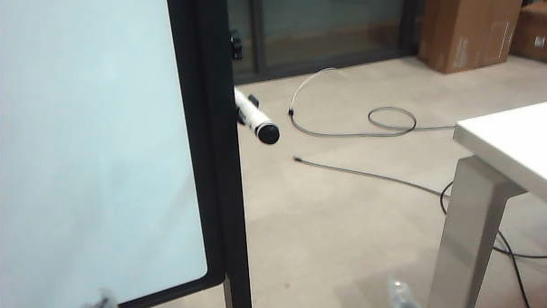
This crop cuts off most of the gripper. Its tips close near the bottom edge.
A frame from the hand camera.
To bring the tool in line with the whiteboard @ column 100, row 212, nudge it left.
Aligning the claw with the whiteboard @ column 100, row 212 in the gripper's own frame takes 0.141 meters left and 0.129 meters down.
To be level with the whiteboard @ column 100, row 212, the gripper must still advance 0.176 meters.
